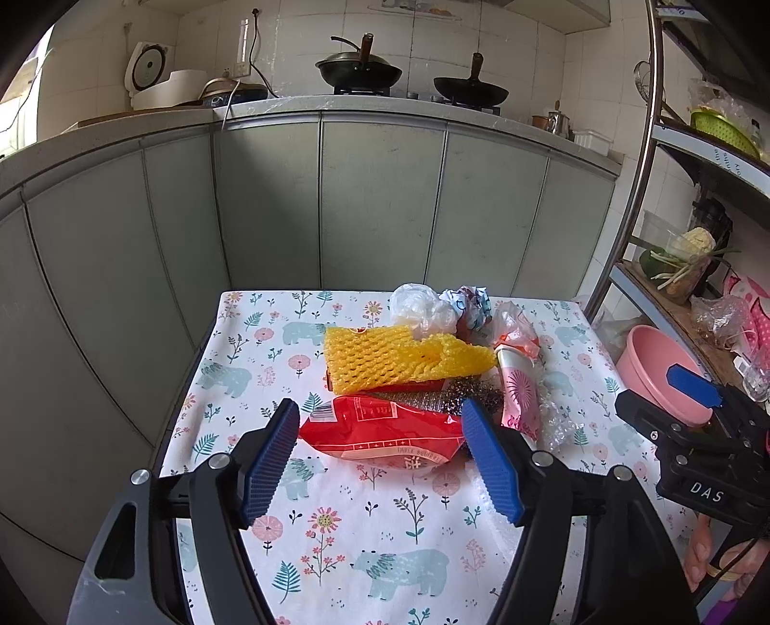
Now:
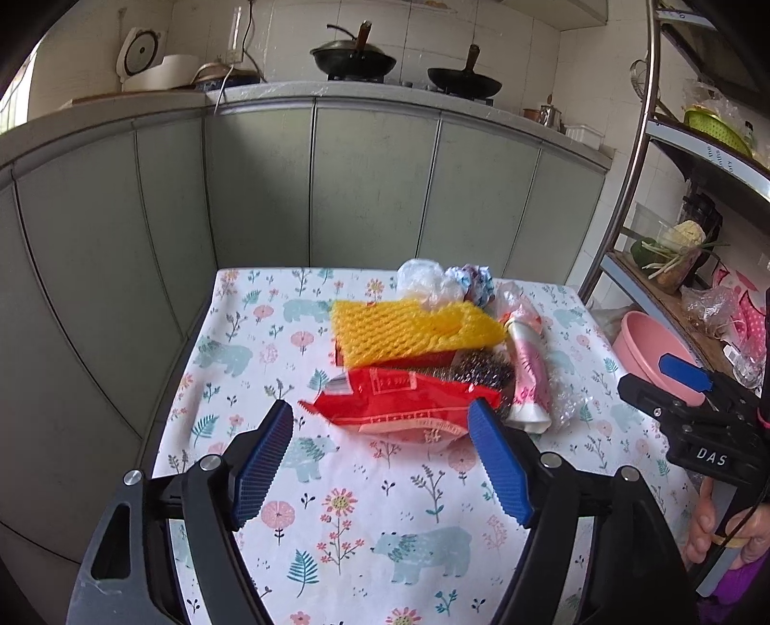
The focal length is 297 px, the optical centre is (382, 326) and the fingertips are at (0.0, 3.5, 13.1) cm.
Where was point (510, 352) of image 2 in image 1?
[500, 378]
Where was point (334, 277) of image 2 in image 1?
[333, 299]
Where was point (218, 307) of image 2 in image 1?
[221, 330]
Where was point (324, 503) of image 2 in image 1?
[310, 520]
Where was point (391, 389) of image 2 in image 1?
[373, 417]
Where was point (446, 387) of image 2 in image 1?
[426, 417]
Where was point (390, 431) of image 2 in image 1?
[372, 457]
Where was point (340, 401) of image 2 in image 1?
[324, 428]
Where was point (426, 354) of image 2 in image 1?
[412, 382]
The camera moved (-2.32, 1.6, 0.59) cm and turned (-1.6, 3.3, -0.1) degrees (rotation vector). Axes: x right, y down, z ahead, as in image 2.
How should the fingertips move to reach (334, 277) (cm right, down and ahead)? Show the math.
Same point in image 1: (333, 299)
Lens distortion: small
With the camera's turn undone = (333, 299) rotated by (1.6, -3.3, 0.1) degrees = (315, 290)
Parallax in x = 315 - 334 = -19 px
Pixels from centre = 315 - 382 = -67 px
Depth = (focal length × move right - pixels from centre × move ahead) / parallax = (297 × (-2.32) - (-67) × 0.59) / (-19) = (-689.04 - (-39.53)) / (-19) = -649.51 / (-19) = 34.2 cm
Right of the camera ≈ -5.6 cm
Down from the camera ≈ -5.8 cm
Offset = (right, down, depth) - fingertips = (-5.6, -5.8, 34.2) - (0.0, 3.5, 13.1) = (-5.6, -9.3, 21.1) cm
If I closed now, would that point be between the fingertips? no
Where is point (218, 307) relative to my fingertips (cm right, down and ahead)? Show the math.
Same point in image 1: (221, 330)
Lens distortion: noticeable, but triangulation still works here
With the camera's turn undone = (221, 330) rotated by (1.6, -3.3, 0.1) degrees = (198, 321)
Parallax in x = 198 - 218 = -20 px
Pixels from centre = 198 - 382 = -184 px
Depth = (focal length × move right - pixels from centre × move ahead) / parallax = (297 × (-2.32) - (-184) × 0.59) / (-20) = (-689.04 - (-108.56)) / (-20) = -580.48 / (-20) = 29.0 cm
Right of the camera ≈ -17.9 cm
Down from the camera ≈ -2.1 cm
Offset = (right, down, depth) - fingertips = (-17.9, -2.1, 29.0) - (0.0, 3.5, 13.1) = (-17.9, -5.6, 15.9) cm
If I closed now, would that point be between the fingertips? no
